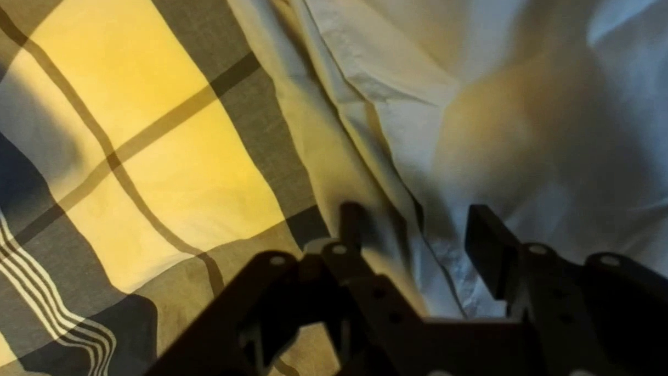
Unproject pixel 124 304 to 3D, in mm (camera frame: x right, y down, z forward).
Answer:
(-150, 84, 291)

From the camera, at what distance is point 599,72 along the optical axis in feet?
0.49

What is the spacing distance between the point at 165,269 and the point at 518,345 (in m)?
0.23

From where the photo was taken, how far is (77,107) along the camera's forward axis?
232 millimetres

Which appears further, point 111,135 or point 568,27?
point 111,135

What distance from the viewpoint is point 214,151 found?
0.22 metres

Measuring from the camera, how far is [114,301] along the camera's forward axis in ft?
0.95

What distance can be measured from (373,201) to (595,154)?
0.09 meters

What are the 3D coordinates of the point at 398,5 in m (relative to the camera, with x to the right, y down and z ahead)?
(0.025, -0.071, 0.155)

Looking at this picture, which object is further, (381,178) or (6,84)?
(6,84)

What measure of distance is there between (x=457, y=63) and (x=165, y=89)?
0.486 ft

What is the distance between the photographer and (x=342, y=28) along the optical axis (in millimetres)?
161

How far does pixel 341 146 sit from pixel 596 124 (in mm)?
101

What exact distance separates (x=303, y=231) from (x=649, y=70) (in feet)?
0.54

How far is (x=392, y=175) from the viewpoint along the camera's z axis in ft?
0.58

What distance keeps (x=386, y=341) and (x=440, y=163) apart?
0.11 meters

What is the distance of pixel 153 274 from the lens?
0.27 m

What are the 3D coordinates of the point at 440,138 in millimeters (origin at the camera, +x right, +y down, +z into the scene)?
(46, -21, 172)

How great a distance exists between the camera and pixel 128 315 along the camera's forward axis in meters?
0.29

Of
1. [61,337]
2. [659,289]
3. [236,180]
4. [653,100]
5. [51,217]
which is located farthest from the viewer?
[61,337]

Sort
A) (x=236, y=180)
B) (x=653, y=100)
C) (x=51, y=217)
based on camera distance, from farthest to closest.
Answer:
1. (x=51, y=217)
2. (x=236, y=180)
3. (x=653, y=100)

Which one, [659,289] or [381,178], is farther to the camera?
[381,178]

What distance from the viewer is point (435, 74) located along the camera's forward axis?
6.46 inches
